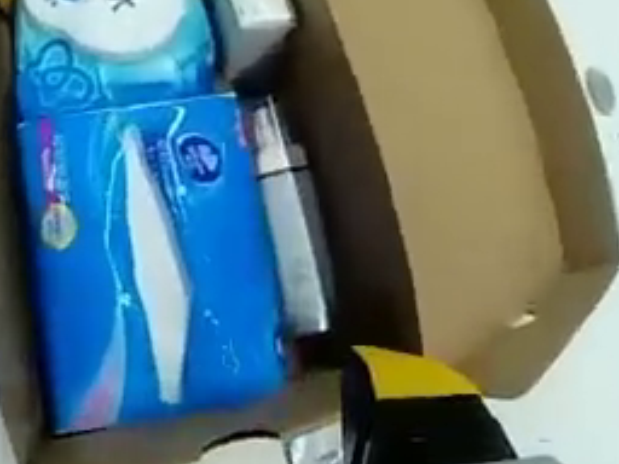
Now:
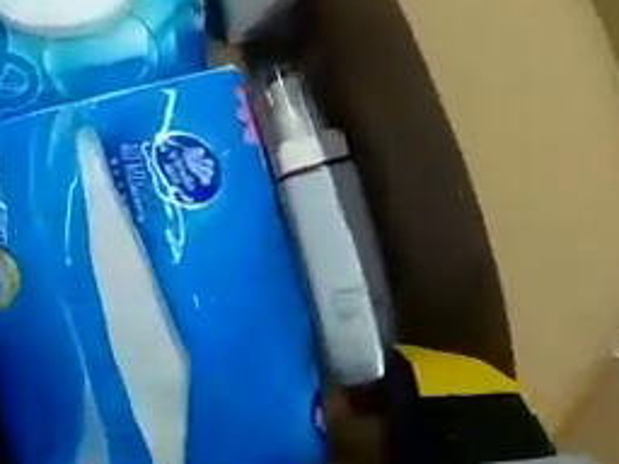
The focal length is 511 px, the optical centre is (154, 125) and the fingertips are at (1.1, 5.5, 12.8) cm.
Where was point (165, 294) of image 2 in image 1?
[180, 246]
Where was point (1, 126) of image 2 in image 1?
[64, 118]
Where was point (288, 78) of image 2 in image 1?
[269, 106]
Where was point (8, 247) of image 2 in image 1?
[69, 204]
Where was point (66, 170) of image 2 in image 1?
[112, 153]
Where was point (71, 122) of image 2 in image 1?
[118, 120]
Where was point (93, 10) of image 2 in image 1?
[139, 44]
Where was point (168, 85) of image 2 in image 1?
[185, 102]
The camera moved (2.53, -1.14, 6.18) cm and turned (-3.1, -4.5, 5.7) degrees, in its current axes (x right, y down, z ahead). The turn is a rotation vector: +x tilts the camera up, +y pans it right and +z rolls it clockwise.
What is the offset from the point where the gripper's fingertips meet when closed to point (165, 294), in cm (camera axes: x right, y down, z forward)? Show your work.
In image 1: (180, 246)
Lens distortion: small
Without the rotation = (180, 246) rotated by (3.1, 4.5, -5.7) degrees = (230, 213)
Parallax in y = 213 - 294 = -81 px
Pixels from centre = 213 - 125 = 88 px
Depth = (focal length · move down - pixels from centre · move ahead) / parallax = (511 · (-1.14) - 88 · 6.18) / (-81) = (-582.54 - 543.84) / (-81) = -1126.38 / (-81) = 13.9 cm
Right of the camera ≈ 0.3 cm
Down from the camera ≈ 4.8 cm
From the fingertips = (right, down, depth) - fingertips = (0.3, 4.8, 13.9) - (1.1, 5.5, 12.8) = (-0.8, -0.7, 1.1) cm
Would the fingertips close on that exact spot? maybe
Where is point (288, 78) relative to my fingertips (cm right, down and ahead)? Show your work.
In image 1: (269, 106)
Lens distortion: too large to triangulate
Depth by eye ≈ 17.7 cm
Right of the camera ≈ 4.8 cm
Down from the camera ≈ -1.7 cm
From the fingertips = (right, down, depth) - fingertips = (4.8, -1.7, 17.7) - (1.1, 5.5, 12.8) = (3.7, -7.2, 4.9) cm
Would the fingertips close on that exact spot? no
